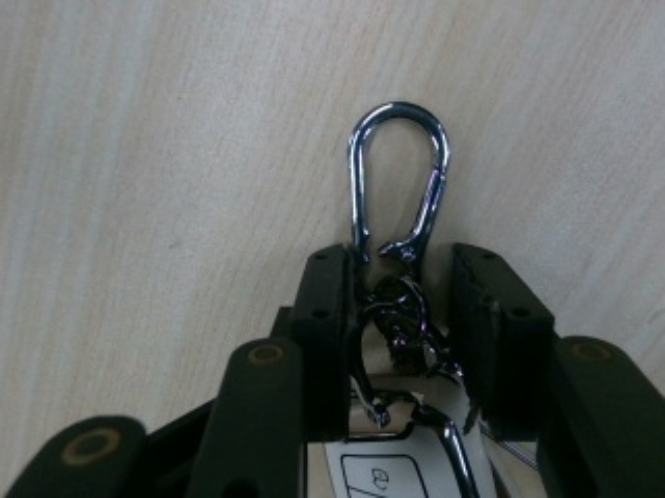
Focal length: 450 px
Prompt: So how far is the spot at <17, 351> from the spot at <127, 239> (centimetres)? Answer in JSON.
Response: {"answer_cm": 4.5}

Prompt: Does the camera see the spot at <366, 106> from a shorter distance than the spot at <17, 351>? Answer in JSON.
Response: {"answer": true}

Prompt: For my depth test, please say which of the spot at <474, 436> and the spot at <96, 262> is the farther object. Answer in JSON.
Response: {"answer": "spot at <96, 262>"}

